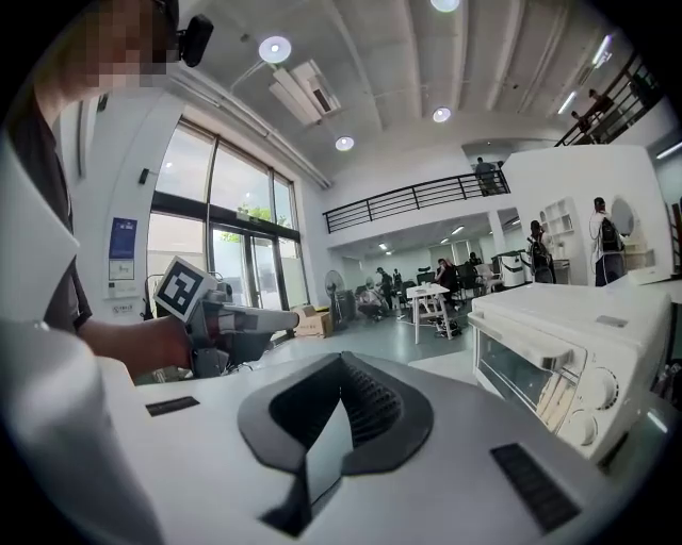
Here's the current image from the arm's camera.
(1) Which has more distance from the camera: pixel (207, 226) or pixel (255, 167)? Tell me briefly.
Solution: When pixel (255, 167) and pixel (207, 226) are compared by camera distance, the farther is pixel (255, 167).
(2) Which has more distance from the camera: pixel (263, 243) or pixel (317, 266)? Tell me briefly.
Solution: When pixel (317, 266) and pixel (263, 243) are compared by camera distance, the farther is pixel (317, 266).
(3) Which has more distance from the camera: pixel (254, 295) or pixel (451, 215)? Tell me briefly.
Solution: When pixel (451, 215) and pixel (254, 295) are compared by camera distance, the farther is pixel (451, 215).
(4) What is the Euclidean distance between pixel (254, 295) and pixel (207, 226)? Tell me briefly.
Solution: Pixel (254, 295) and pixel (207, 226) sit about 5ft from each other.
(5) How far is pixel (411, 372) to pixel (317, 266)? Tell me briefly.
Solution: Pixel (411, 372) and pixel (317, 266) sit about 14ft from each other.
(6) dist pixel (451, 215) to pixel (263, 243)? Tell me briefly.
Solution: The distance separating pixel (451, 215) and pixel (263, 243) is roughly 16ft.
